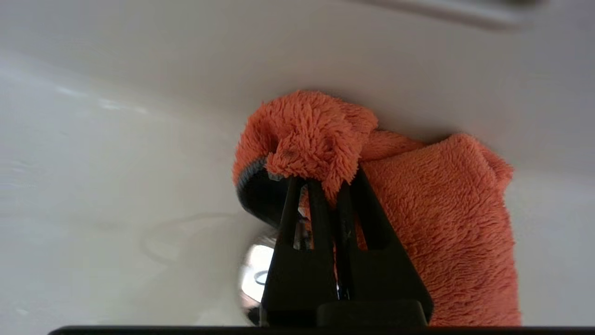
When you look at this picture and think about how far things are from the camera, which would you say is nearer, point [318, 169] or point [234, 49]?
Point [318, 169]

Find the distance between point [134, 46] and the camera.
14.2 centimetres

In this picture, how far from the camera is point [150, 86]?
15.5 centimetres

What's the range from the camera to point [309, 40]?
12.7 centimetres

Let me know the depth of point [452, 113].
14.3 centimetres

